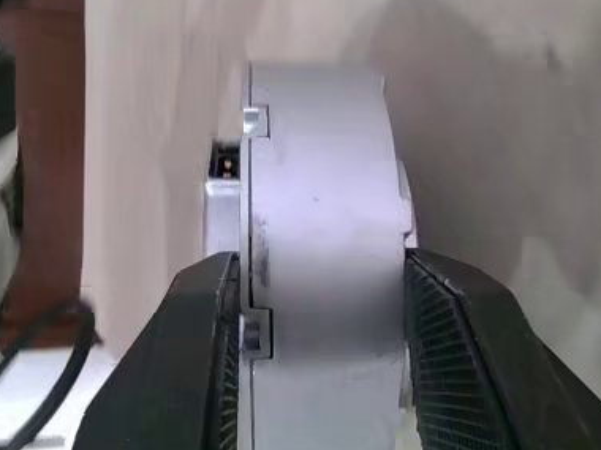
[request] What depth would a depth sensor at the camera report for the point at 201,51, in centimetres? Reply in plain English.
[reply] The camera sees the point at 201,51 at a depth of 30.2 centimetres.
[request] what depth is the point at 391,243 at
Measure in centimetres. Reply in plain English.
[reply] From the lens, the point at 391,243 is about 9.6 centimetres away.
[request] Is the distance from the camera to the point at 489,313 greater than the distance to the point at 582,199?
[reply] No
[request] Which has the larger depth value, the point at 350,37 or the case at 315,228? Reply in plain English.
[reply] Of the point at 350,37 and the case at 315,228, the one sitting further away is the point at 350,37.
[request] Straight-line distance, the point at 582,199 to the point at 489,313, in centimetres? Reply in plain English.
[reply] Going straight from the point at 582,199 to the point at 489,313 covers 4.6 centimetres.
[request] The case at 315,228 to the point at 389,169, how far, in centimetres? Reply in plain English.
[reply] Between the case at 315,228 and the point at 389,169, the distance is 1.6 centimetres.
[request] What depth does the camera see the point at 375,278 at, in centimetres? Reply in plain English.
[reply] The camera is separated from the point at 375,278 by 9.5 centimetres.
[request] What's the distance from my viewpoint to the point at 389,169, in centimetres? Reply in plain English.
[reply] The distance between the lens and the point at 389,169 is 10.1 centimetres.
